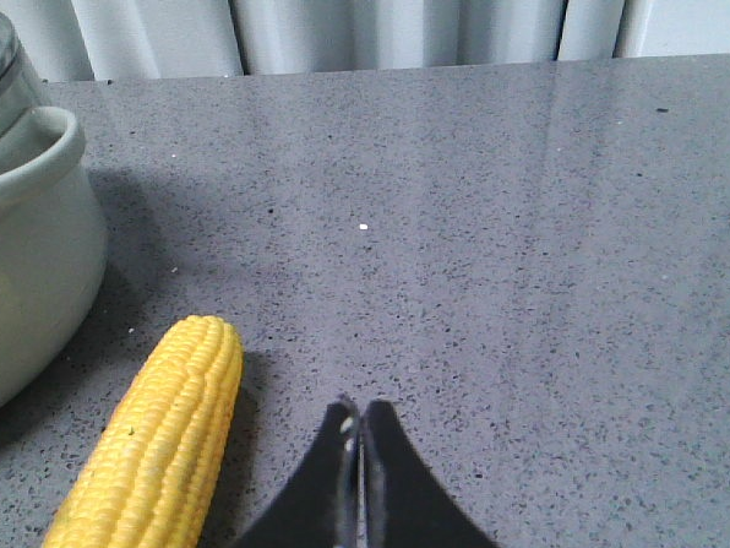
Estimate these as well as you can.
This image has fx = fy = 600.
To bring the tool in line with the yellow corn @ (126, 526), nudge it left.
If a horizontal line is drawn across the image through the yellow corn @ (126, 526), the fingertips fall above it.
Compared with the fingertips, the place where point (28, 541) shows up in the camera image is lower.
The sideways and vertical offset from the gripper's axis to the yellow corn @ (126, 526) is 74 millimeters left and 70 millimeters down.
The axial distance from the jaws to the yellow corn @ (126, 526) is 56 millimeters.
